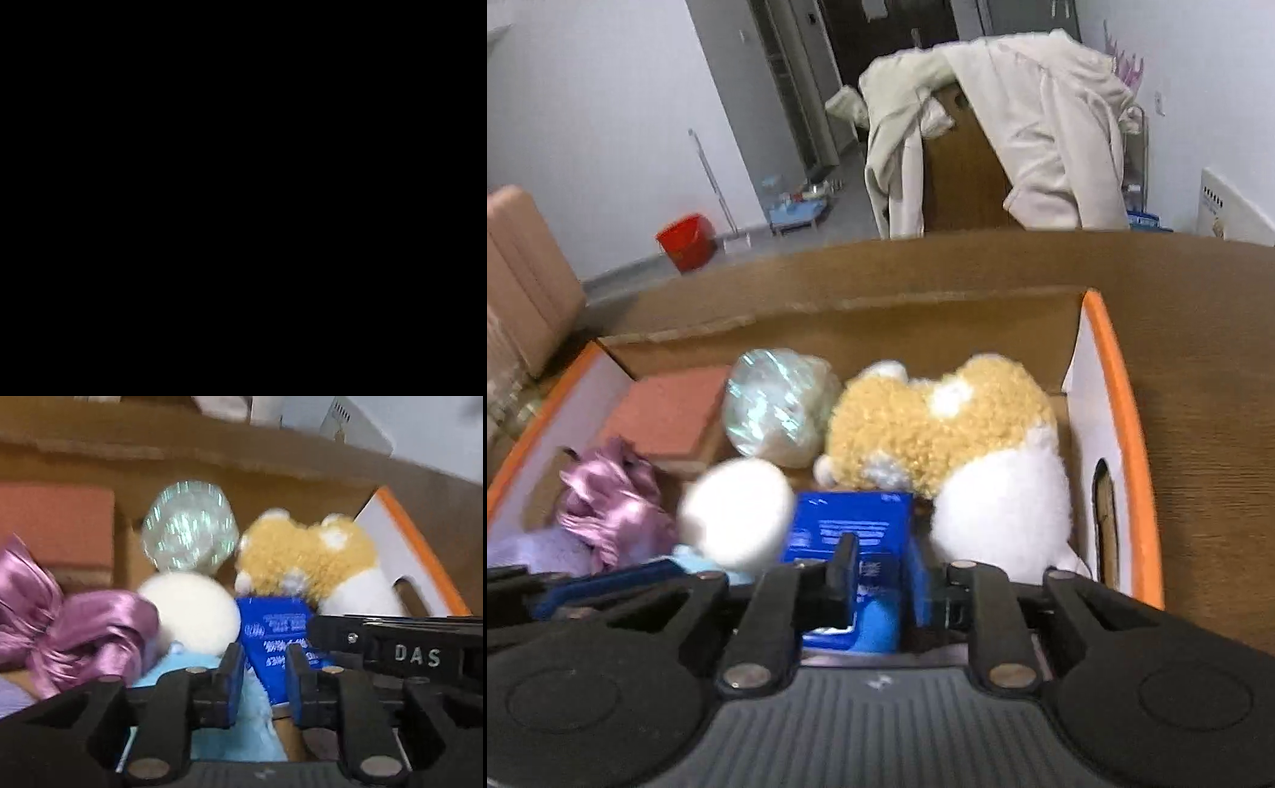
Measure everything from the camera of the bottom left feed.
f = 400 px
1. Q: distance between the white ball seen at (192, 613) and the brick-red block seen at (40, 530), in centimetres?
10.6 centimetres
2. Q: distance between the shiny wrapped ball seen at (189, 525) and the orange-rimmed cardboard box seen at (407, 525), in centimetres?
16.5 centimetres
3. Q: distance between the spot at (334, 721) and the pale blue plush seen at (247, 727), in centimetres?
6.3 centimetres
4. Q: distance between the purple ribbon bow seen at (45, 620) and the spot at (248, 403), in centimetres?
85.0 centimetres
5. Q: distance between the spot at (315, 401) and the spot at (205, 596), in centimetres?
151.7 centimetres
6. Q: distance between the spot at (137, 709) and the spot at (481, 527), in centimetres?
57.4 centimetres
